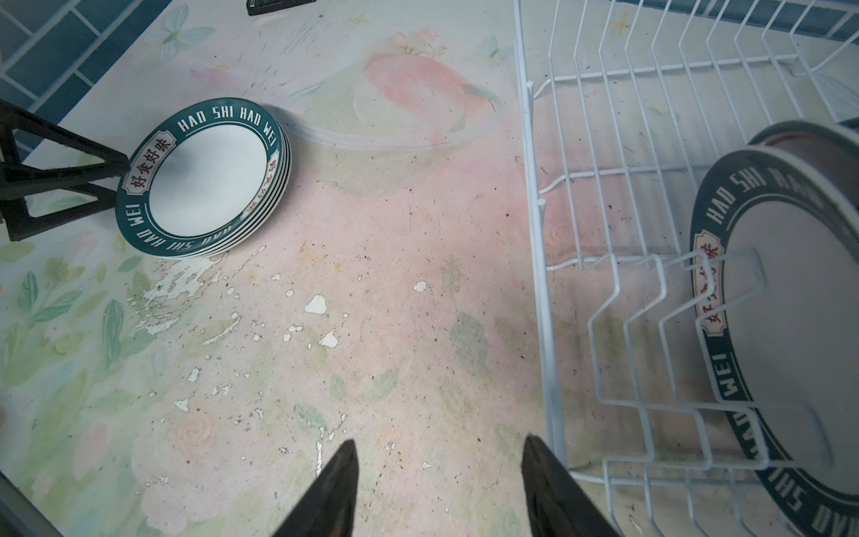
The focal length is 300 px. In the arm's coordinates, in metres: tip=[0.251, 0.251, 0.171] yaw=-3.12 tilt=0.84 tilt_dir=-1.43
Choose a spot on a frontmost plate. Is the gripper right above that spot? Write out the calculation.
Frontmost plate: at (228, 110)
Where the gripper would land: (460, 425)
Gap right in the picture ≈ -0.243 m
Gap up in the picture ≈ 0.299 m
Picture right, in the arm's axes = (cos(yaw), sin(yaw)) = (cos(-3.12), sin(-3.12)) = (-1.000, -0.022)
Picture up, in the arm's axes = (-sin(yaw), cos(yaw)) = (0.022, -1.000)
Move = gap right × picture right + gap up × picture up = -0.243 × (-1.000, -0.022) + 0.299 × (0.022, -1.000) = (0.250, -0.294) m
Target = tip + move = (0.251, 0.251) + (0.250, -0.294) = (0.501, -0.043) m
Length of the move = √(0.250² + (-0.294)²) = 0.386 m
Lined up (within 0.02 m)? 0.386 ≥ 0.02, so no
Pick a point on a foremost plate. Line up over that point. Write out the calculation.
Foremost plate: at (767, 206)
Where the gripper would land: (460, 425)
Gap right in the picture ≈ 0.170 m
Gap up in the picture ≈ 0.103 m
Picture right, in the arm's axes = (cos(yaw), sin(yaw)) = (cos(-3.12), sin(-3.12)) = (-1.000, -0.022)
Picture up, in the arm's axes = (-sin(yaw), cos(yaw)) = (0.022, -1.000)
Move = gap right × picture right + gap up × picture up = 0.170 × (-1.000, -0.022) + 0.103 × (0.022, -1.000) = (-0.168, -0.107) m
Target = tip + move = (0.251, 0.251) + (-0.168, -0.107) = (0.083, 0.144) m
Length of the move = √((-0.168)² + (-0.107)²) = 0.199 m
Lined up before the move (within 0.02 m)? 0.199 ≥ 0.02, so no
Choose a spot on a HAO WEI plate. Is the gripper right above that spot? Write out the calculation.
HAO WEI plate: at (210, 164)
Where the gripper would land: (460, 425)
Gap right in the picture ≈ -0.268 m
Gap up in the picture ≈ 0.250 m
Picture right, in the arm's axes = (cos(yaw), sin(yaw)) = (cos(-3.12), sin(-3.12)) = (-1.000, -0.022)
Picture up, in the arm's axes = (-sin(yaw), cos(yaw)) = (0.022, -1.000)
Move = gap right × picture right + gap up × picture up = -0.268 × (-1.000, -0.022) + 0.250 × (0.022, -1.000) = (0.274, -0.244) m
Target = tip + move = (0.251, 0.251) + (0.274, -0.244) = (0.525, 0.007) m
Length of the move = √(0.274² + (-0.244)²) = 0.367 m
Lined up (within 0.02 m)? 0.367 ≥ 0.02, so no
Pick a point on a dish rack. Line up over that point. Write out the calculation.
Dish rack: at (657, 86)
Where the gripper would land: (460, 425)
Gap right in the picture ≈ 0.220 m
Gap up in the picture ≈ 0.307 m
Picture right, in the arm's axes = (cos(yaw), sin(yaw)) = (cos(-3.12), sin(-3.12)) = (-1.000, -0.022)
Picture up, in the arm's axes = (-sin(yaw), cos(yaw)) = (0.022, -1.000)
Move = gap right × picture right + gap up × picture up = 0.220 × (-1.000, -0.022) + 0.307 × (0.022, -1.000) = (-0.213, -0.312) m
Target = tip + move = (0.251, 0.251) + (-0.213, -0.312) = (0.038, -0.061) m
Length of the move = √((-0.213)² + (-0.312)²) = 0.378 m
Lined up before the move (within 0.02 m)? 0.378 ≥ 0.02, so no
